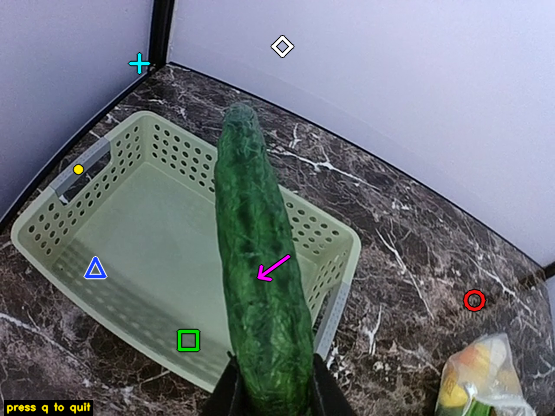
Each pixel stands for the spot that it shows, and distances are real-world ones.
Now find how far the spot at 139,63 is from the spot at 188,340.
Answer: 51.7 centimetres
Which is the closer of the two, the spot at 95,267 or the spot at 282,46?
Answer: The spot at 95,267
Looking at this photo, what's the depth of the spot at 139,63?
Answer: 50.9 centimetres
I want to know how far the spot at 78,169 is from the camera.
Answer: 25.2 centimetres
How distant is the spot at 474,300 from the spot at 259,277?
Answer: 53.1 centimetres
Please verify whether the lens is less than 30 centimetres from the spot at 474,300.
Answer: No
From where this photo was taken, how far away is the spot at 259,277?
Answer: 8.8 centimetres
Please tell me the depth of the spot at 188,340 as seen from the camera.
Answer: 27.7 centimetres
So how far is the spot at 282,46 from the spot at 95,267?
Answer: 44.9 centimetres
